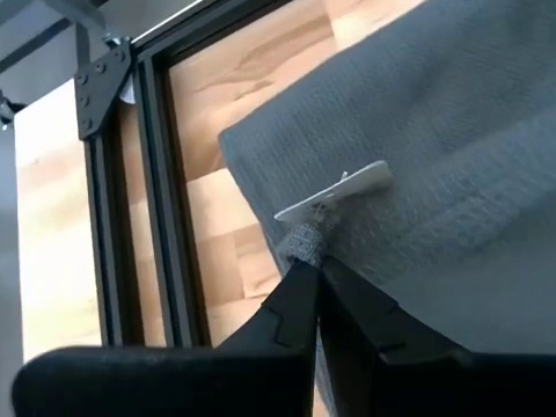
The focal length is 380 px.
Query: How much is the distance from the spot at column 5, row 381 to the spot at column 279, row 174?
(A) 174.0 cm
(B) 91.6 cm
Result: (A)
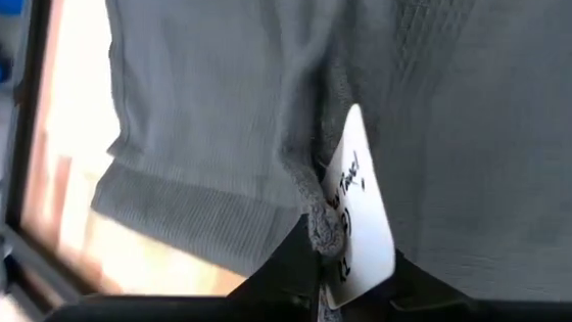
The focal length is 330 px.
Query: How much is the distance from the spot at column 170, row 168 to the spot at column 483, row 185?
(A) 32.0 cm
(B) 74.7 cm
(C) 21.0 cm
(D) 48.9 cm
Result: (C)
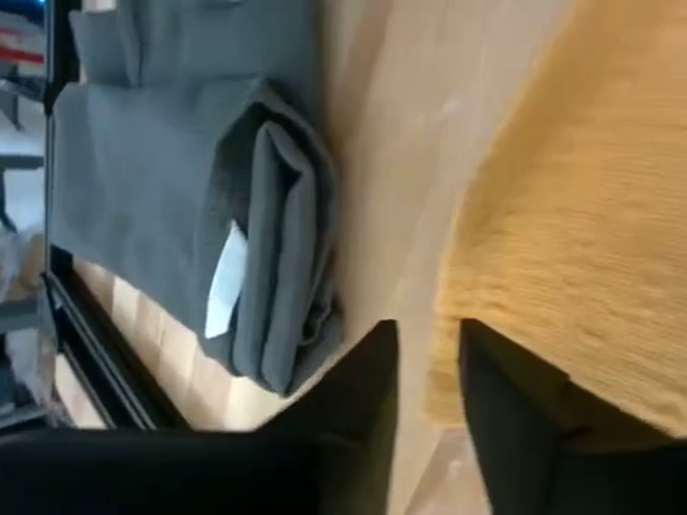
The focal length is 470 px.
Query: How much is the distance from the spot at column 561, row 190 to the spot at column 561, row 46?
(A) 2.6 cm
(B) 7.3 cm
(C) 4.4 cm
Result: (C)
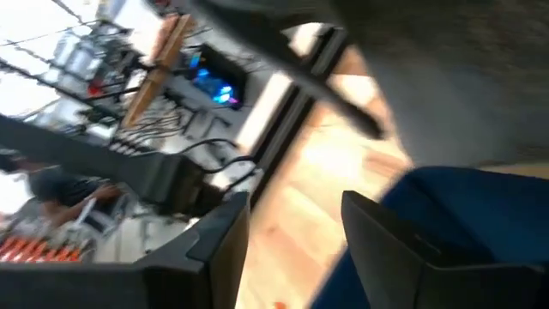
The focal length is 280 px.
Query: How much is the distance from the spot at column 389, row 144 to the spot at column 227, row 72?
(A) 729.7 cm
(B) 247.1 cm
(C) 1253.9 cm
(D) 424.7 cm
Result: (B)
